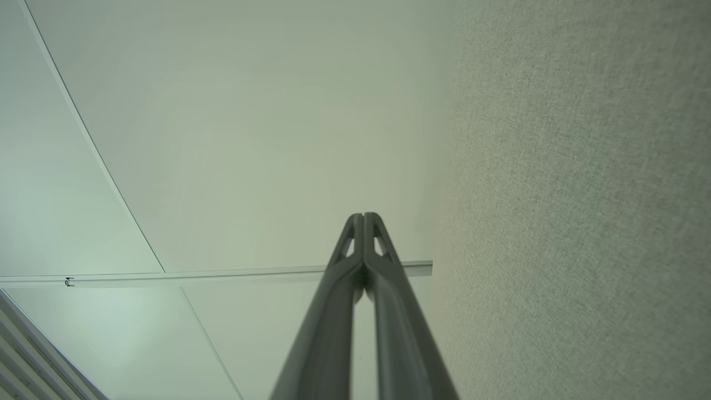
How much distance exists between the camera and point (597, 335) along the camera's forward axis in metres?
0.129

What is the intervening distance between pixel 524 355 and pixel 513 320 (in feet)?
0.075

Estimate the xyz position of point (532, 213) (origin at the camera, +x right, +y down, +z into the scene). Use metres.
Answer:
(0.107, 0.009, 0.167)

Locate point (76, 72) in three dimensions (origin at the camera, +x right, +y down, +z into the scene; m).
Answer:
(-0.598, -0.270, 0.554)

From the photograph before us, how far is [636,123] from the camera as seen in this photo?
0.108m

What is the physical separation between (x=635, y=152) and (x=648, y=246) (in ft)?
0.125

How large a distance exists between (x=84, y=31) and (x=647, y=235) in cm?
85.5

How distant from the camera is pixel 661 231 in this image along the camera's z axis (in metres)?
0.099

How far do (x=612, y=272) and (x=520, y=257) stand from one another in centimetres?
6.0

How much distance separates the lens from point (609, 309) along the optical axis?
0.122m

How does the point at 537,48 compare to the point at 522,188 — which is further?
the point at 522,188

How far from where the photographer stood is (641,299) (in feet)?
0.356

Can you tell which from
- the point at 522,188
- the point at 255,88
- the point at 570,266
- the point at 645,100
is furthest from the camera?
the point at 255,88

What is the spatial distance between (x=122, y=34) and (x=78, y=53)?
0.119 m

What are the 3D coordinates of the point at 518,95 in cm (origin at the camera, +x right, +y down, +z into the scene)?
(10.3, -6.6, 17.3)

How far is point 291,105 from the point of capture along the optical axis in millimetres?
580

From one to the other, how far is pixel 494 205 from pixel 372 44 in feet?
1.454

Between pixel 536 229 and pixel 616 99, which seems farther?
pixel 536 229

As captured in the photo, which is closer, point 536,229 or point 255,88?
point 536,229

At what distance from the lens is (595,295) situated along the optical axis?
129mm

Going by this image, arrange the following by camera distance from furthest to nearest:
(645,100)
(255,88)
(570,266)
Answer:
1. (255,88)
2. (570,266)
3. (645,100)

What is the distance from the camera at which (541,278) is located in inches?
6.40

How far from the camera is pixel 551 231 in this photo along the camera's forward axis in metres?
0.153
